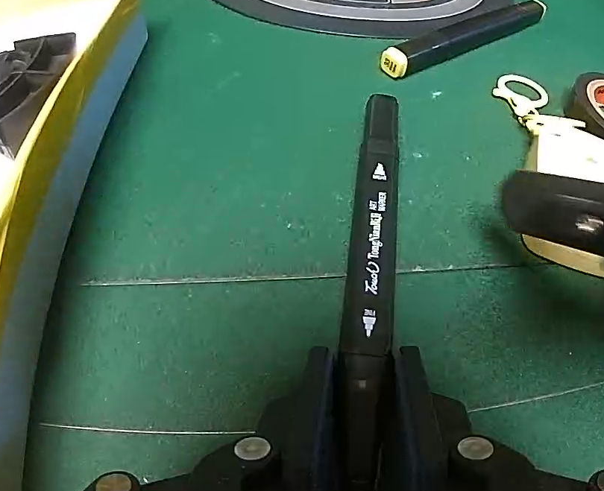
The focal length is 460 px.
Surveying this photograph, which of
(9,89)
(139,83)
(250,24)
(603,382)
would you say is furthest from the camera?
(250,24)

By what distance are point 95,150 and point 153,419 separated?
105 millimetres

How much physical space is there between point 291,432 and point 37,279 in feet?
0.289

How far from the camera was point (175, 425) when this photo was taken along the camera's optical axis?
0.116m

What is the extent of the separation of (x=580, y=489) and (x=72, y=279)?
0.152 meters

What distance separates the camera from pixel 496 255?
144 millimetres

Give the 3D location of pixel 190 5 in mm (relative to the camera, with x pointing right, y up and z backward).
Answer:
(-69, 140, -239)

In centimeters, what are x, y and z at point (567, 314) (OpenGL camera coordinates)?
(8.6, -2.3, -13.1)

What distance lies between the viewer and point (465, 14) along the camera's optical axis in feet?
0.775

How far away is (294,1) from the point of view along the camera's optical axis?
0.237m

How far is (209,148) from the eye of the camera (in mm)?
172

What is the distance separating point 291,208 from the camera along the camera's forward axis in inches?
6.12

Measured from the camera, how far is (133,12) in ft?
0.608

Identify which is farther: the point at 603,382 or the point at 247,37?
the point at 247,37

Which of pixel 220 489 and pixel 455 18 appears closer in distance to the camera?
pixel 220 489

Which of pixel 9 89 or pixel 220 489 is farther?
pixel 9 89

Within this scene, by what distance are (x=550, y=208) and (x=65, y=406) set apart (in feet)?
0.480

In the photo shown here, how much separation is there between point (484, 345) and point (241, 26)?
0.195m

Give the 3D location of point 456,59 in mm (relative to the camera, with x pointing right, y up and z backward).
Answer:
(76, 95, -209)

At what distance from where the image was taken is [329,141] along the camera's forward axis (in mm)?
174

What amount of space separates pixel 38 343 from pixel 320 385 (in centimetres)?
8.6

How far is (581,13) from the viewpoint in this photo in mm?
260

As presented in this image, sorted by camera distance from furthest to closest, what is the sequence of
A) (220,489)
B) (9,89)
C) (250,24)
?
(250,24)
(9,89)
(220,489)
